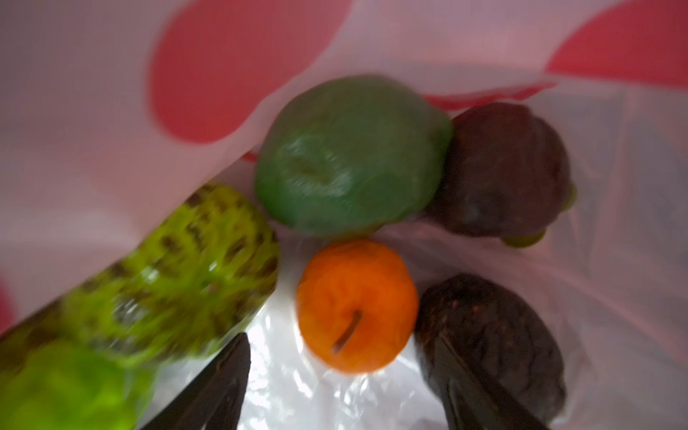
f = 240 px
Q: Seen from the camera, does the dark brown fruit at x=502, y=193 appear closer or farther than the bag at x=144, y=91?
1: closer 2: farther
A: 1
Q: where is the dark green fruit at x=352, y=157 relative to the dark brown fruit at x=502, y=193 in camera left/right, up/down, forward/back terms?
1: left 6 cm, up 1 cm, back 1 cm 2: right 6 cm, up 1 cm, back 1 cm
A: 1
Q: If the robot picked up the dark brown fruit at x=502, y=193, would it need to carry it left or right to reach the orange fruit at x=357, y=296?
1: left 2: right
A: 1
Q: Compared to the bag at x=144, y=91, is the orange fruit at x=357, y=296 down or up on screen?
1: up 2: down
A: 2
